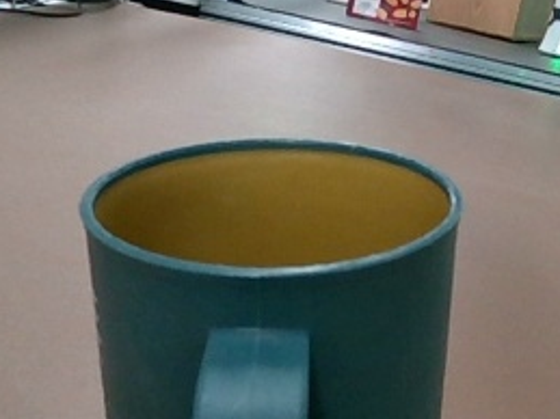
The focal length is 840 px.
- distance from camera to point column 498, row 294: 438 mm
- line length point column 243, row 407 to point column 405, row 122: 755 mm
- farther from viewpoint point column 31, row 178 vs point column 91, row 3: point column 91, row 3
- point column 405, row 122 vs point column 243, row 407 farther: point column 405, row 122
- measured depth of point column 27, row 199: 438 mm
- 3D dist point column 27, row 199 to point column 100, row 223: 287 mm
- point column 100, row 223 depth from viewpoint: 167 mm
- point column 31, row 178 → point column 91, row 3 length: 910 mm
